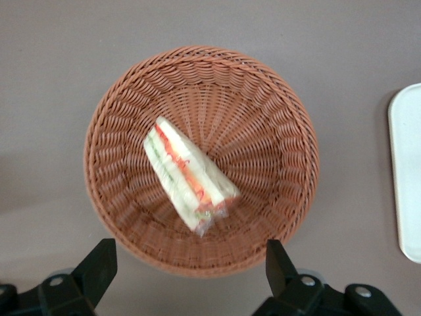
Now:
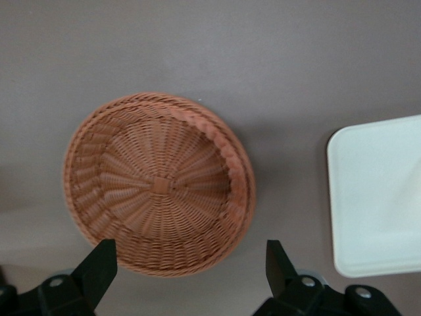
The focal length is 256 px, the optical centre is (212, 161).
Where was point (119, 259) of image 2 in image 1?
[152, 257]
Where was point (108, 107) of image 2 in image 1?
[142, 67]
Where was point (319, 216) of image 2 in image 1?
[380, 193]
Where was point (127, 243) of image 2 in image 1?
[159, 238]
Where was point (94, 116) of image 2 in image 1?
[125, 79]
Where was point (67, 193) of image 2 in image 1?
[89, 178]
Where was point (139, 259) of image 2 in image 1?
[175, 256]
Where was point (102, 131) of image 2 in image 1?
[131, 100]
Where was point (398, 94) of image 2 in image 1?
out of view
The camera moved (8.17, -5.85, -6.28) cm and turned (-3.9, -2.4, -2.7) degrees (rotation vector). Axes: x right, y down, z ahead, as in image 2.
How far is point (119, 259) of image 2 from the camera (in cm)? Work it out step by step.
Match in image 1: (152, 257)
Lens distortion: small
Without the rotation = (152, 257) rotated by (3.9, 2.4, 2.7) degrees = (161, 234)
Parallax in x = 161 − 119 = 42 px
Pixels from centre = 161 − 212 = -51 px
Depth = (focal length × move right − pixels from centre × move ahead) / parallax = (256 × 8.17 − (-51) × (-6.28)) / 42 = (2091.52 − 320.28) / 42 = 1771.24 / 42 = 42.2 cm
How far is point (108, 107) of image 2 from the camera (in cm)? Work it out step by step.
Match in image 1: (142, 67)
Lens distortion: small
Without the rotation = (142, 67) rotated by (3.9, 2.4, 2.7) degrees = (157, 45)
Parallax in y = 45 − 107 = -62 px
Pixels from centre = 45 − 161 = -116 px
Depth = (focal length × move down − pixels from centre × move ahead) / parallax = (256 × (-5.85) − (-116) × (-6.28)) / (-62) = (-1497.6 − 728.48) / (-62) = -2226.08 / (-62) = 35.9 cm
